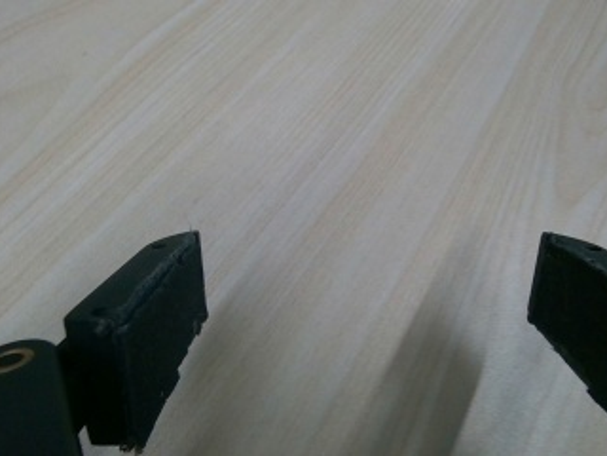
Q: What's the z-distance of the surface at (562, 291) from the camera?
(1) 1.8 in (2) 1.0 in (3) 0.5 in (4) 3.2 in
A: (4)
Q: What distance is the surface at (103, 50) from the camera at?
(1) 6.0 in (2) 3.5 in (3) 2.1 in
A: (1)
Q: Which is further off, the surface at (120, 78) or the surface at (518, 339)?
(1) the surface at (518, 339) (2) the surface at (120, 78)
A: (2)
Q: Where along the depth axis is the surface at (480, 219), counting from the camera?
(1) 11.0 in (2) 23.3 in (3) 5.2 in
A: (3)
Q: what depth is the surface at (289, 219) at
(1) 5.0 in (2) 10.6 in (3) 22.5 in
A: (1)
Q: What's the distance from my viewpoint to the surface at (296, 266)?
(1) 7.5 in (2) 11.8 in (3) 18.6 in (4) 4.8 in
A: (4)
